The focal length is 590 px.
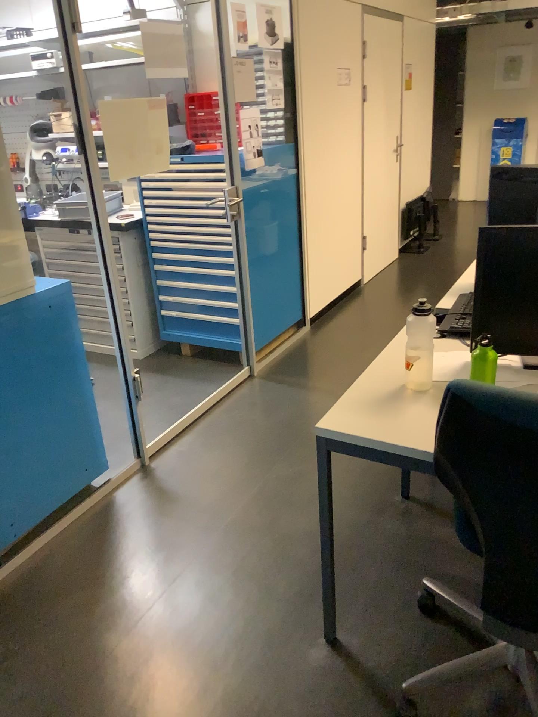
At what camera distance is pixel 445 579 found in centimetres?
191

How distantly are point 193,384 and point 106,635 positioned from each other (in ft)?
5.90

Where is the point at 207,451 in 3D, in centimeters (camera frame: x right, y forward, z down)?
(-29, 281, 47)

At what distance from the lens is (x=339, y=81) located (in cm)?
415

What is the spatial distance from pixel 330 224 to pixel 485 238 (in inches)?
105

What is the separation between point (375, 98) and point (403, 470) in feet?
12.1

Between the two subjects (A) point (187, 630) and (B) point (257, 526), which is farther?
(B) point (257, 526)

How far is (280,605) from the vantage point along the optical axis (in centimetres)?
190

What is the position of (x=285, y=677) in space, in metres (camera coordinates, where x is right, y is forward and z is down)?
(0.05, 1.66, 0.91)

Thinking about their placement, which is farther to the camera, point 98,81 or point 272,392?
point 98,81

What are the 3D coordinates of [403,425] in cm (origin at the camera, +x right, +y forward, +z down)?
(34, 148, 19)

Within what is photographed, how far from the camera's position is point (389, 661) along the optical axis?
1684 mm

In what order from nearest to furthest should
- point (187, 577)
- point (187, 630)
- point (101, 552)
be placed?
point (187, 630) → point (187, 577) → point (101, 552)

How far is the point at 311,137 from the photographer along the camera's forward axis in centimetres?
384

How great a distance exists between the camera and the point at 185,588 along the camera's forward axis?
200 cm

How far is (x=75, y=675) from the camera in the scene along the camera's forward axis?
172cm

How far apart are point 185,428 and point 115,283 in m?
1.23

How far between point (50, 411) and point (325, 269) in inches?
100

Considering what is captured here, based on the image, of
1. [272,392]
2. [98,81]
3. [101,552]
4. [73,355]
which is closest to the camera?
[101,552]

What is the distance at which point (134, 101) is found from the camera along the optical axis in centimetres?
242

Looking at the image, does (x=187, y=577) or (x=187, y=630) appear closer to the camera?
(x=187, y=630)

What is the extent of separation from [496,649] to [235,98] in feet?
8.77

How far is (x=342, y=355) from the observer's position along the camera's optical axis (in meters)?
3.74
